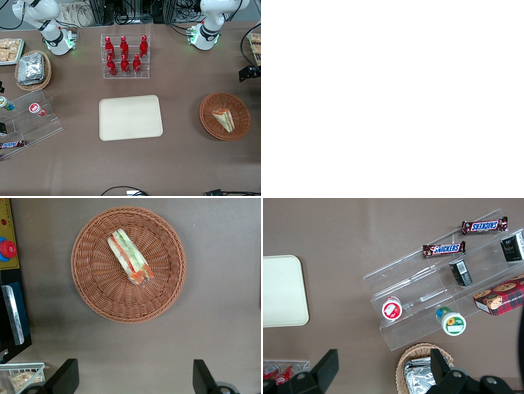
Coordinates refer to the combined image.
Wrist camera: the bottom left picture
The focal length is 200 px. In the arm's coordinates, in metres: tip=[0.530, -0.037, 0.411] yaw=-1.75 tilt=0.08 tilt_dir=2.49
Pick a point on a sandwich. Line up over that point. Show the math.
Sandwich: at (131, 257)
Spot straight below the gripper: (151, 285)
Offset right in the picture ≈ -0.042 m
Offset up in the picture ≈ 0.078 m
Picture right, in the arm's axes = (cos(yaw), sin(yaw)) = (cos(-1.75), sin(-1.75)) = (-0.178, -0.984)
Picture up, in the arm's axes = (-sin(yaw), cos(yaw)) = (0.984, -0.178)
Move = offset right × picture right + offset up × picture up = -0.042 × (-0.178, -0.984) + 0.078 × (0.984, -0.178) = (0.084, 0.027) m
Goal = tip + move = (0.530, -0.037) + (0.084, 0.027) = (0.614, -0.010) m
Distance to move = √(0.084² + 0.027²) = 0.088 m
Lined up before moving (within 0.02 m)? 0.088 ≥ 0.02, so no
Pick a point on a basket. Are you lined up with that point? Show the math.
Basket: at (93, 284)
Spot straight below the gripper: (151, 285)
Offset right in the picture ≈ -0.162 m
Offset up in the picture ≈ 0.004 m
Picture right, in the arm's axes = (cos(yaw), sin(yaw)) = (cos(-1.75), sin(-1.75)) = (-0.178, -0.984)
Picture up, in the arm's axes = (-sin(yaw), cos(yaw)) = (0.984, -0.178)
Move = offset right × picture right + offset up × picture up = -0.162 × (-0.178, -0.984) + 0.004 × (0.984, -0.178) = (0.033, 0.159) m
Goal = tip + move = (0.530, -0.037) + (0.033, 0.159) = (0.563, 0.122) m
Distance to move = √(0.033² + 0.159²) = 0.162 m
Lined up (within 0.02 m)? 0.162 ≥ 0.02, so no
